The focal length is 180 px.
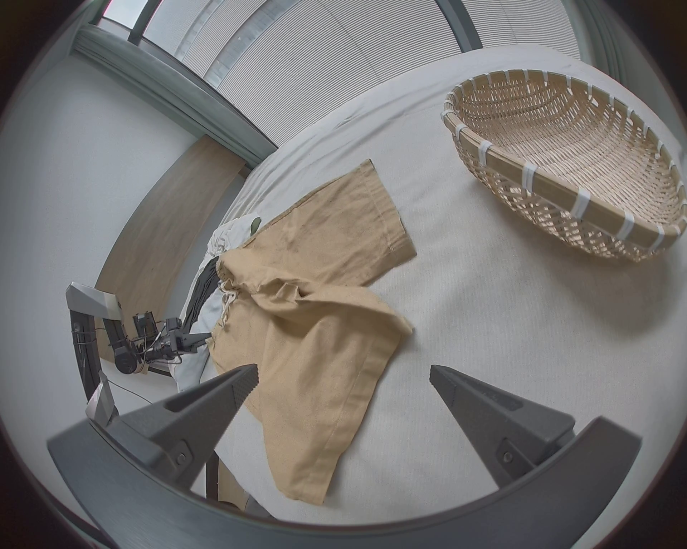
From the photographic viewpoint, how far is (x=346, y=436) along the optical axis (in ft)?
0.427

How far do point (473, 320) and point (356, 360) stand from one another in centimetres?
10.3

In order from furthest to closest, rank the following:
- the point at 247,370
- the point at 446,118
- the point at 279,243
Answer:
the point at 279,243, the point at 446,118, the point at 247,370

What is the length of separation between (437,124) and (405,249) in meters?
0.275

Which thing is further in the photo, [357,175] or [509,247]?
[357,175]

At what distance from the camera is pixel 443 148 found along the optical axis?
22.2cm

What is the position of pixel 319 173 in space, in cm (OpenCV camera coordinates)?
(-5.8, -24.7, 41.5)

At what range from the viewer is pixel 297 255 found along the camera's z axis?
0.318 meters

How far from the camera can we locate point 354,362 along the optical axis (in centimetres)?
15.3

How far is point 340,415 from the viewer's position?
135 mm

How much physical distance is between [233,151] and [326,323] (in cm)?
156.4

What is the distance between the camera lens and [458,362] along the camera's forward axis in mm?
119

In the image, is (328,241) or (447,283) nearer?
(447,283)

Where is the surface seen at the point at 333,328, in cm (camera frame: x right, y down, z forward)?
(-0.9, 4.8, 16.4)

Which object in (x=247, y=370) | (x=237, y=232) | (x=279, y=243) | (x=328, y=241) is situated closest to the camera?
(x=247, y=370)

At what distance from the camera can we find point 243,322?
13.03 inches

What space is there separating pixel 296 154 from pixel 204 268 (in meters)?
0.569

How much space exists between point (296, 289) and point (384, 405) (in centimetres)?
16.1

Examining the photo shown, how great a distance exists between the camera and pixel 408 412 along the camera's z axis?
12.5cm

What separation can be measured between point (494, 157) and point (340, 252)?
20.0 centimetres

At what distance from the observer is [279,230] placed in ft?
1.320

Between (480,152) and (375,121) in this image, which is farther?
(375,121)

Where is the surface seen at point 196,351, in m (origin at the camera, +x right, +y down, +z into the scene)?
(-0.365, 0.188, 0.368)
